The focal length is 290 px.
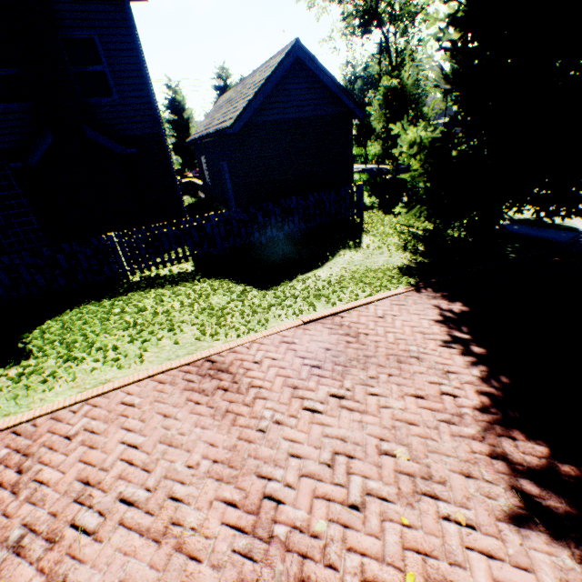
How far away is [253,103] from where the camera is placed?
10.0 m

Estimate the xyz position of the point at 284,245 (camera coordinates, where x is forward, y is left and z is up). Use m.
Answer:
(9.71, 0.23, 1.53)

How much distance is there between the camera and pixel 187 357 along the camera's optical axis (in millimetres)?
4996

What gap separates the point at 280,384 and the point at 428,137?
8.07m

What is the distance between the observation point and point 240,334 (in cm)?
566

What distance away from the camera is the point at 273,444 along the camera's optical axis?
3461 millimetres

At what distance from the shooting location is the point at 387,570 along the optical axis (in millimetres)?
2371

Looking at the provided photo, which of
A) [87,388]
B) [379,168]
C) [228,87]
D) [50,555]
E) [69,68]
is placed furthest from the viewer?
[228,87]

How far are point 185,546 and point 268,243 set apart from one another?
8.16 m

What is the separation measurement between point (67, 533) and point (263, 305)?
4644 millimetres

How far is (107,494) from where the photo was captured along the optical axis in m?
3.09

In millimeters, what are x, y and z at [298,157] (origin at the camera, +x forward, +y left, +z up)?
(11922, -317, 5458)

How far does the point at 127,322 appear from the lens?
609 cm

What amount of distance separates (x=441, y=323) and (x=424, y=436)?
2.79m

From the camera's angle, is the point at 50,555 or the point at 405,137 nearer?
the point at 50,555

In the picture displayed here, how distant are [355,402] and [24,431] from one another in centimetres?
448

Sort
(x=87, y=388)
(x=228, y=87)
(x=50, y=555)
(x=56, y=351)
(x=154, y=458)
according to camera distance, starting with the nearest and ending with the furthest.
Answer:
(x=50, y=555) < (x=154, y=458) < (x=87, y=388) < (x=56, y=351) < (x=228, y=87)

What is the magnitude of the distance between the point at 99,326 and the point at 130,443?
3335 mm

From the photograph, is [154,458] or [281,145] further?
[281,145]

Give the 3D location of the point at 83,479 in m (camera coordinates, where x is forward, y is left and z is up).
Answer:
(3.25, 2.32, -2.11)

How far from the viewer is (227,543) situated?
2.62m

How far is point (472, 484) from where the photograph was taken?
9.63ft

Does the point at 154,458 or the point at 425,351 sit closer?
the point at 154,458
